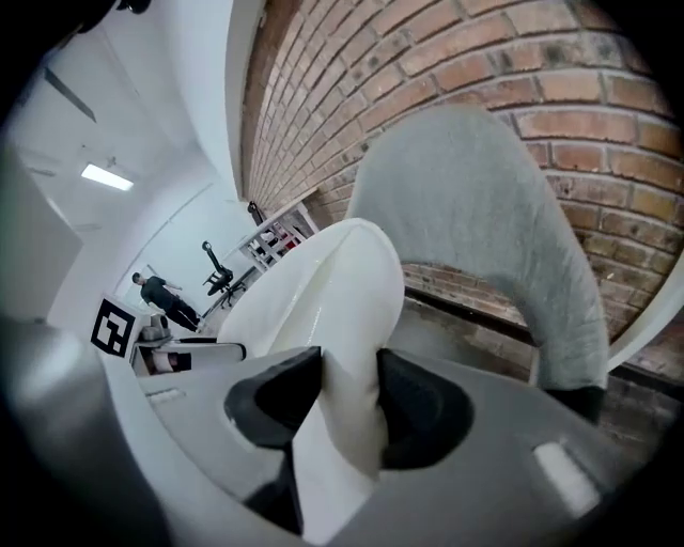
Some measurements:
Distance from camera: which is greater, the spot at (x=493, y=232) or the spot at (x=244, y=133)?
spot at (x=244, y=133)
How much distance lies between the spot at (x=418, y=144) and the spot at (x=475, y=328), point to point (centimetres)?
76.4
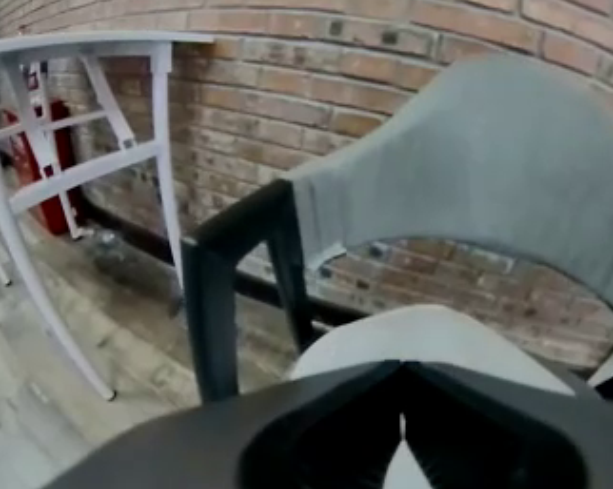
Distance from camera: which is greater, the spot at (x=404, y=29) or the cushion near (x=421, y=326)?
spot at (x=404, y=29)
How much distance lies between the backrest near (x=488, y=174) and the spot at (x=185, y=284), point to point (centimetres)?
34.9
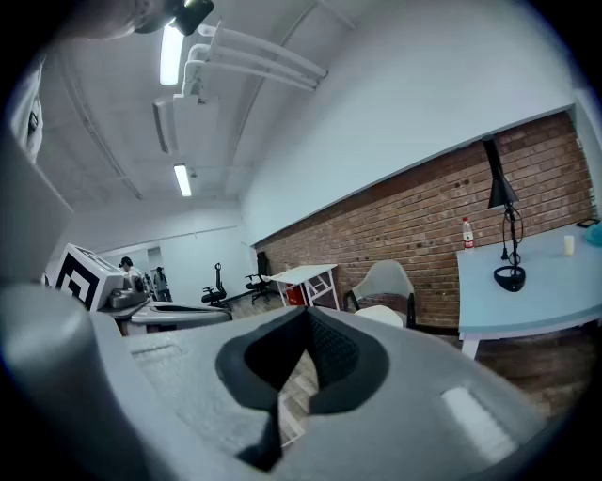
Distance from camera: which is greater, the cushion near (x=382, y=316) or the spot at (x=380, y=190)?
spot at (x=380, y=190)
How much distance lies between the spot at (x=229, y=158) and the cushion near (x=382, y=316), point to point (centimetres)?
348.2
